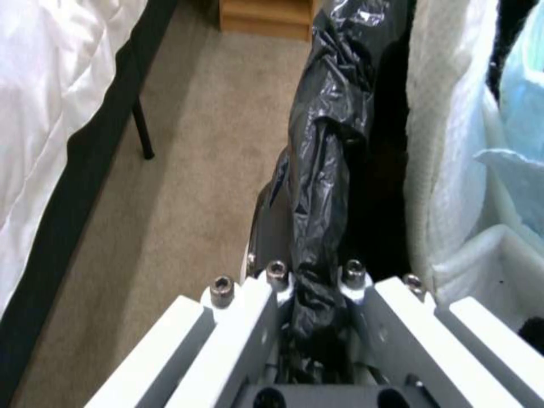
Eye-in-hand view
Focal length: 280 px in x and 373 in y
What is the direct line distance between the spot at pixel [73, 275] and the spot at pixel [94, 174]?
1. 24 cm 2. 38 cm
1. 24 cm
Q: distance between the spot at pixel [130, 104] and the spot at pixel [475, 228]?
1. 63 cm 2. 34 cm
1. 63 cm
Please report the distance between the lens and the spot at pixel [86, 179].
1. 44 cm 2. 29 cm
1. 44 cm
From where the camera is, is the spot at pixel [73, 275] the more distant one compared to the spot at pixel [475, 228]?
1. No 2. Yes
2. Yes
